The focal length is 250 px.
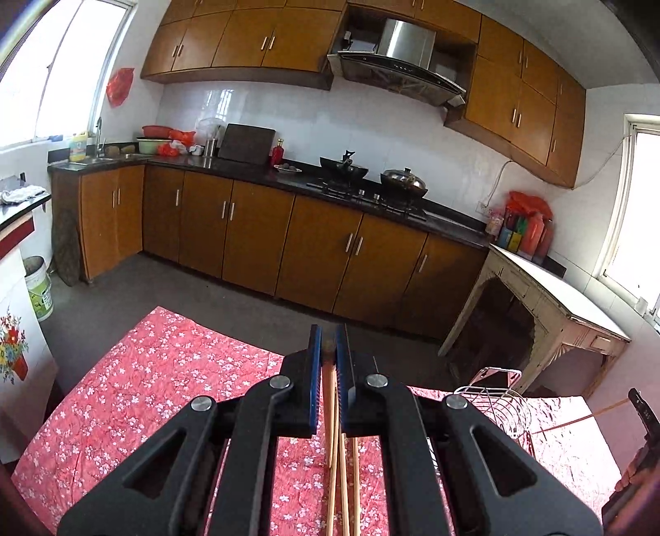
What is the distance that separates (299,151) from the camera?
1710mm

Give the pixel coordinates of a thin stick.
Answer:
(595, 413)

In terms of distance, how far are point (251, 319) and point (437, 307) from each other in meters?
1.118

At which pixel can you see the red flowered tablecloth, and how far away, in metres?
(165, 371), 0.297 metres

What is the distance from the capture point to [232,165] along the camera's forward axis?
1.526 meters

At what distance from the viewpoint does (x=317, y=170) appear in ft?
5.660

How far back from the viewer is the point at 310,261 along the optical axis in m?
1.433

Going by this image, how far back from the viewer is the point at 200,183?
1310 mm

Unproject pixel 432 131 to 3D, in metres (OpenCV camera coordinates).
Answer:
(0.748, -0.983, 1.543)

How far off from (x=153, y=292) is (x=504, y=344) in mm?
1967

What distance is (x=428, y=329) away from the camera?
5.030 feet

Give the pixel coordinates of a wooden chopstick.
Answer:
(330, 396)

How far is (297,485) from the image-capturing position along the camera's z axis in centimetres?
21.5

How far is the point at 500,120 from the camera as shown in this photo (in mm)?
1122

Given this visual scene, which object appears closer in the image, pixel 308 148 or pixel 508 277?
pixel 508 277

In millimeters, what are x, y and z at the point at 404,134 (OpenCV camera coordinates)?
(537, -951, 1579)

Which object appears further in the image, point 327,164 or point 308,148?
point 308,148

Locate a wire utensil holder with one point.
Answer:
(493,398)

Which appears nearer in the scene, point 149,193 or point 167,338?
point 167,338

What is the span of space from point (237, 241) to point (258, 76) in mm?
1196

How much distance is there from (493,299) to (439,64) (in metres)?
1.705
